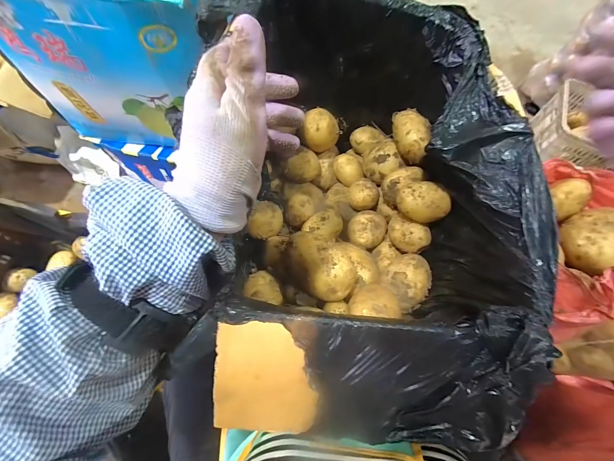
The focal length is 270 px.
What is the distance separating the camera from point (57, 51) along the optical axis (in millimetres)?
469

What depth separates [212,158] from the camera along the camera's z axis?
0.171 metres

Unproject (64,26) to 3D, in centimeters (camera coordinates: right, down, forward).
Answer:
(-38.7, -32.6, 42.5)

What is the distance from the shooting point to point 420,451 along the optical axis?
265 millimetres

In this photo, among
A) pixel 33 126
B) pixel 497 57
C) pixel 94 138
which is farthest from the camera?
pixel 497 57

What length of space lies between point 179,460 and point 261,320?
384 mm

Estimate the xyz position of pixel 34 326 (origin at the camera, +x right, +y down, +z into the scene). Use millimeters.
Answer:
(-168, 59, 164)

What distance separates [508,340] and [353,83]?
1.563ft

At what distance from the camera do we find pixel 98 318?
0.175 meters

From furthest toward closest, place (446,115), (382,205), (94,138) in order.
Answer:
1. (94,138)
2. (382,205)
3. (446,115)

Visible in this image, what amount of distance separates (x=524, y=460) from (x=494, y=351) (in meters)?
0.769

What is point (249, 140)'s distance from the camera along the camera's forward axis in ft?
0.569

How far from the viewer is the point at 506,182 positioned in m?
0.335

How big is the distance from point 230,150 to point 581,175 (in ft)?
2.093

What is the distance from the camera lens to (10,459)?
0.504ft

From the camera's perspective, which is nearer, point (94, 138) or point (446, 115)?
point (446, 115)

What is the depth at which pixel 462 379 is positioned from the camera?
226 mm

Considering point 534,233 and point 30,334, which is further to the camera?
point 534,233

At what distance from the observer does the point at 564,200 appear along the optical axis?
0.489 m

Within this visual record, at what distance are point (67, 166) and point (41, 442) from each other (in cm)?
116.3

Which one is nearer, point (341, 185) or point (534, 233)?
point (534, 233)

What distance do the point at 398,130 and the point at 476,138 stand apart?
161 millimetres

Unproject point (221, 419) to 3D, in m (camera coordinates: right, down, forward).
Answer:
(-0.078, 0.171, 0.242)
